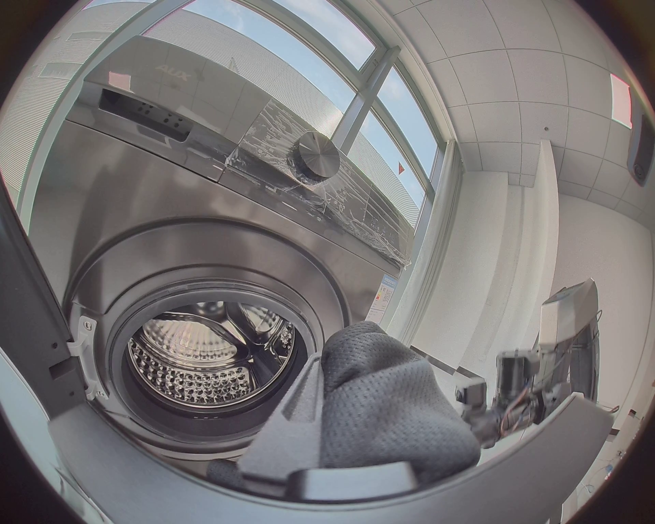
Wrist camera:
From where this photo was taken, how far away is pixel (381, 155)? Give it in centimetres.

roughly 131.3 cm

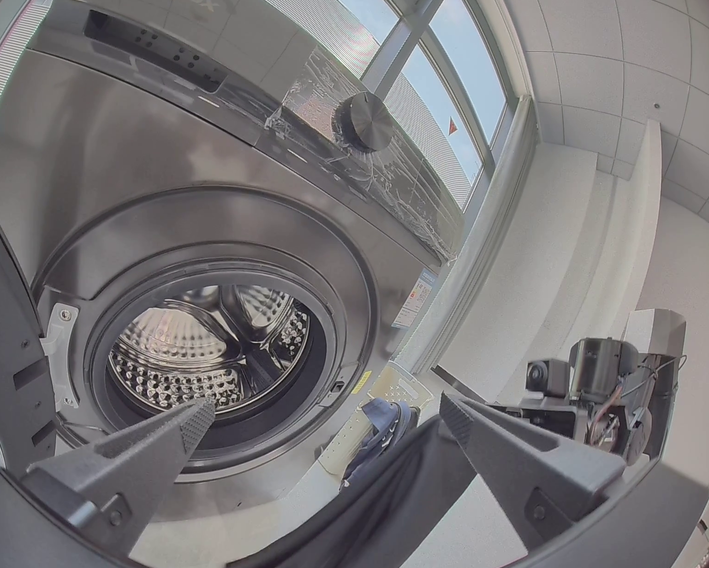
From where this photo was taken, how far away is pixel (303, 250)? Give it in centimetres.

roughly 24.3 cm

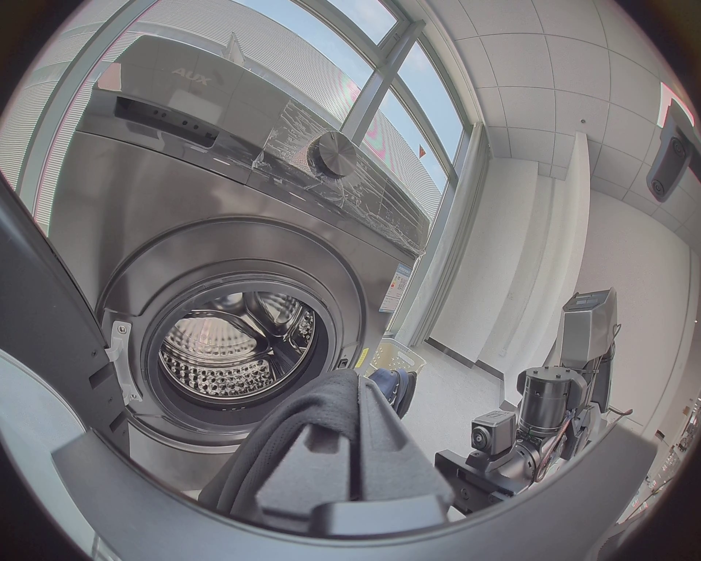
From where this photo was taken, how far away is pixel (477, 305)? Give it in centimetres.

roughly 203.7 cm

